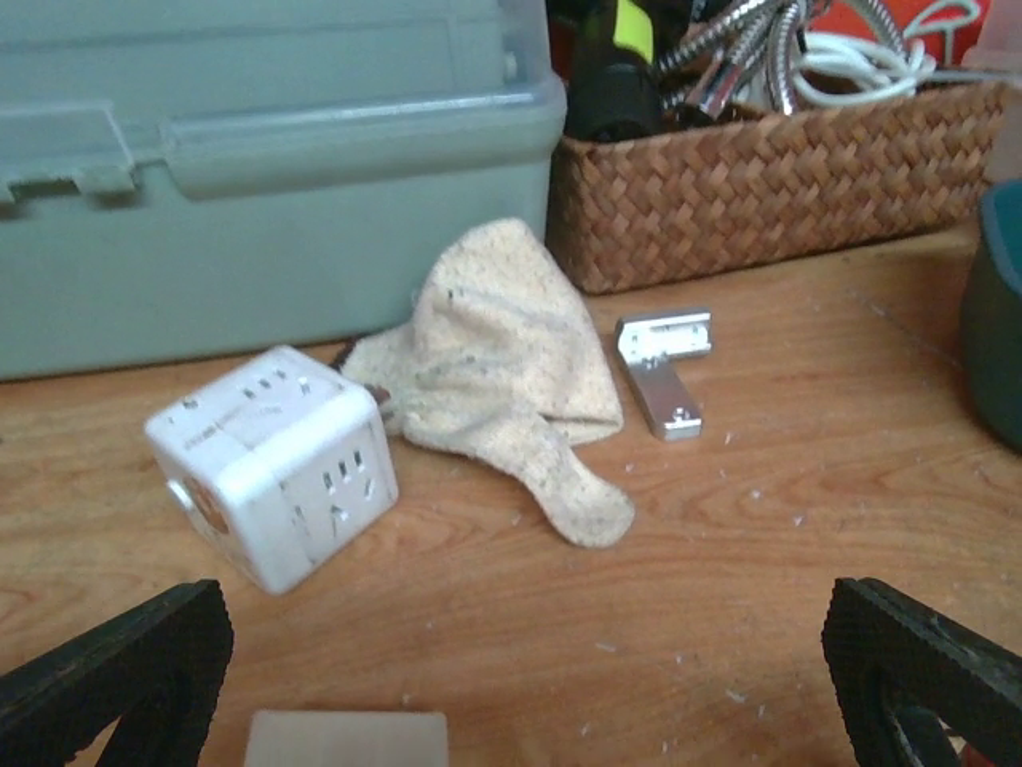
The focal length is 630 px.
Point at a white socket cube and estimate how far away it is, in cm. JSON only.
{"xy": [272, 464], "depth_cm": 18.6}
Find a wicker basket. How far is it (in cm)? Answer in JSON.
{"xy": [767, 176], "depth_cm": 33.2}
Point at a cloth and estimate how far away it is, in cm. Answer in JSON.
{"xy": [495, 368], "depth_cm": 25.7}
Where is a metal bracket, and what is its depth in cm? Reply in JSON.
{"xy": [663, 360], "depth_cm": 29.5}
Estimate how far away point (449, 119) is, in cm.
26.2
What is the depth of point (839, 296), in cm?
34.5
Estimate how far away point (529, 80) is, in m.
0.271
